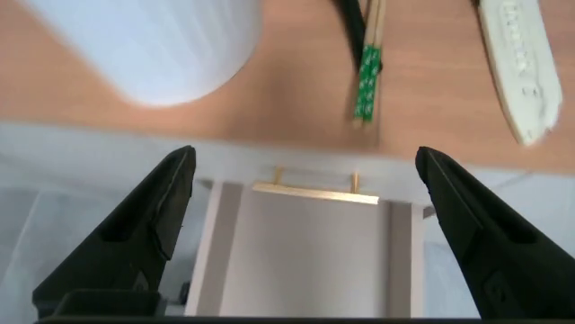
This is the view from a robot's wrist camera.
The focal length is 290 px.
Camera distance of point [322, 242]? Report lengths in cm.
I'd estimate 61.1 cm.
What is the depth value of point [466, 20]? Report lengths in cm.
28.1 cm.
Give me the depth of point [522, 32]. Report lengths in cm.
I'd say 26.2 cm.
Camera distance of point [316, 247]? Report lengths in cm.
61.0 cm, roughly.
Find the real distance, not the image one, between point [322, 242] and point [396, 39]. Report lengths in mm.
438 mm
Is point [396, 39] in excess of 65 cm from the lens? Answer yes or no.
No.
